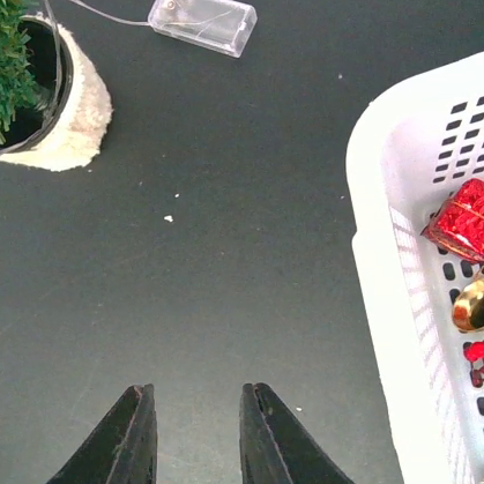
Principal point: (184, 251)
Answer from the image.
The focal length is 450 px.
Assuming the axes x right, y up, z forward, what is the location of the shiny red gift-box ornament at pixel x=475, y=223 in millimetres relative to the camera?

153, 14, 236

